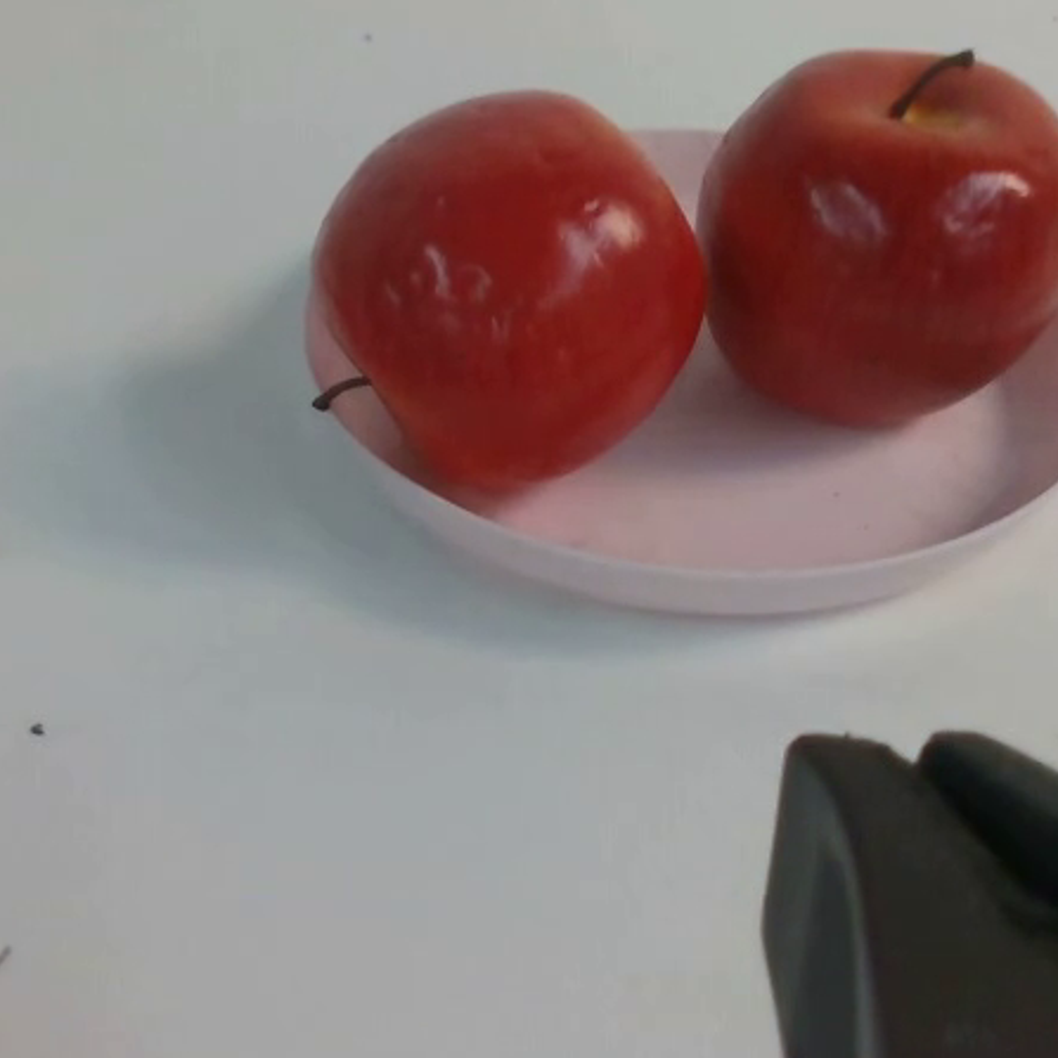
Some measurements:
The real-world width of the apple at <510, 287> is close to 0.069 m.
